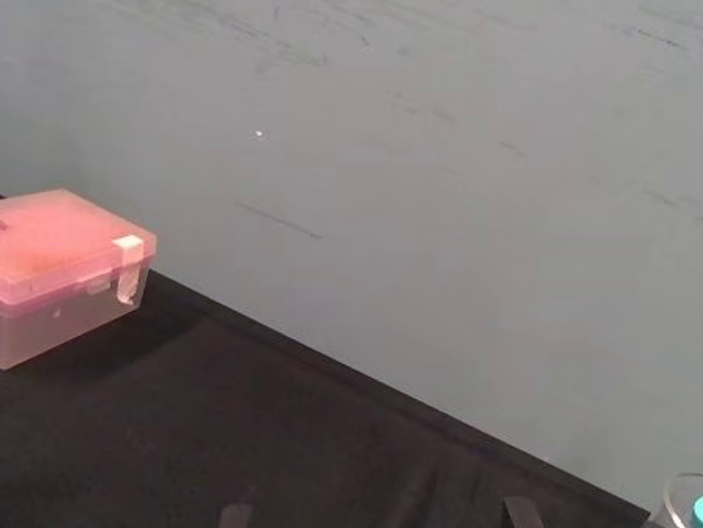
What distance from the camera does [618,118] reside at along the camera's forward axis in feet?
1.950

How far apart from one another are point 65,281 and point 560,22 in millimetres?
491

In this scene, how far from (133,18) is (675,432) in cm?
75.8

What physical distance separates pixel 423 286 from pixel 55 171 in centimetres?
51.0

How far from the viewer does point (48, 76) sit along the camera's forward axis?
0.784 metres

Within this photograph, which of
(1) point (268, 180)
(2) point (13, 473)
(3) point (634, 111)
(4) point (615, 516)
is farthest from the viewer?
(1) point (268, 180)

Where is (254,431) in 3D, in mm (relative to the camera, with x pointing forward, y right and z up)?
(343, -55, -94)

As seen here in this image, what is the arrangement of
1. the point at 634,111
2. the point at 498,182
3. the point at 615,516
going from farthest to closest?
the point at 498,182, the point at 634,111, the point at 615,516

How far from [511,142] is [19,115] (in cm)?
62.7

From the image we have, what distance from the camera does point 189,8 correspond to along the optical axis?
700mm

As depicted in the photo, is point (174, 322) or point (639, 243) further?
point (639, 243)

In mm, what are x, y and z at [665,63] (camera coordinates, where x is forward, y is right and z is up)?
(571, 283, 180)

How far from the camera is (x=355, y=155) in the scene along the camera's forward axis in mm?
686

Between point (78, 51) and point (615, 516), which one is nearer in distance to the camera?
point (615, 516)

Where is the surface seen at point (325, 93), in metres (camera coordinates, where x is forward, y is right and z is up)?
(0.678, -0.028, 0.182)

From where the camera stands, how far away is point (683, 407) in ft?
2.106

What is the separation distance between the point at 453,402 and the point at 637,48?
41.4 centimetres

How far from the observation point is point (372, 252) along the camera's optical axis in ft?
2.329

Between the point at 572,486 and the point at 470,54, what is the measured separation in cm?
41.6

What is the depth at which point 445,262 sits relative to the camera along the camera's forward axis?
68.4cm

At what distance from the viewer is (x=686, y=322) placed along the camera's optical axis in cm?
62.0

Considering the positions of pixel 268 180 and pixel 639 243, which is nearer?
pixel 639 243

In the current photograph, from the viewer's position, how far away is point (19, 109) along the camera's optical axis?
2.664 feet
